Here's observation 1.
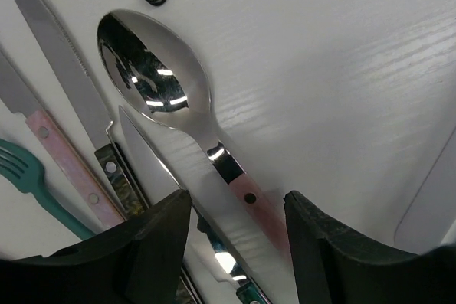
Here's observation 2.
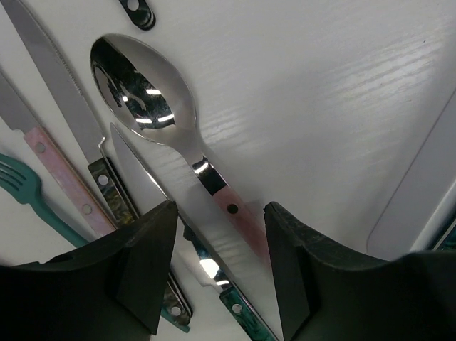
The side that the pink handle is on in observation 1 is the left.
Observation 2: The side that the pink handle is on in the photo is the left.
